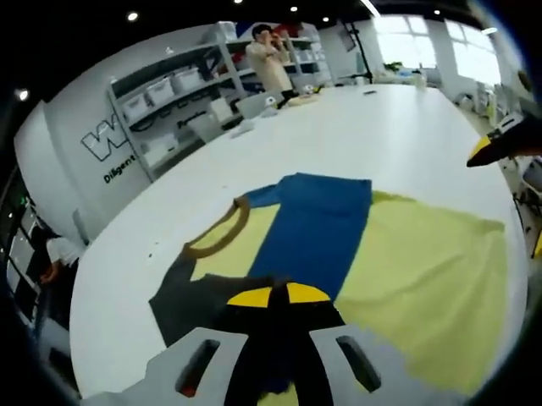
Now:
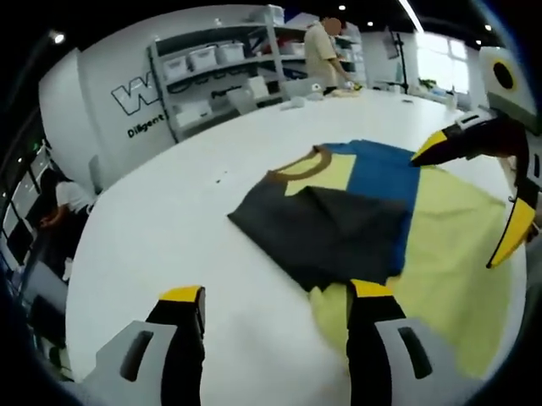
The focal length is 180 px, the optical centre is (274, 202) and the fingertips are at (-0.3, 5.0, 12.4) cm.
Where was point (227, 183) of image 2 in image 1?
[156, 258]
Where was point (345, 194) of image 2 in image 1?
[240, 282]
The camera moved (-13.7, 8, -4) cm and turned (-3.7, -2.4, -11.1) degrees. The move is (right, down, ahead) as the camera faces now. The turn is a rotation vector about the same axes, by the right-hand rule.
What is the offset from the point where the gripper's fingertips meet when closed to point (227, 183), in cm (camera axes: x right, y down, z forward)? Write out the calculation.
In image 1: (156, 258)
Lens distortion: too large to triangulate
Depth ≈ 32.9 cm
Right of the camera ≈ -8.9 cm
Down from the camera ≈ -3.5 cm
Offset = (right, down, depth) - fingertips = (-8.9, -3.5, 32.9) - (-0.3, 5.0, 12.4) = (-8.6, -8.5, 20.5) cm
Between the fingers? no
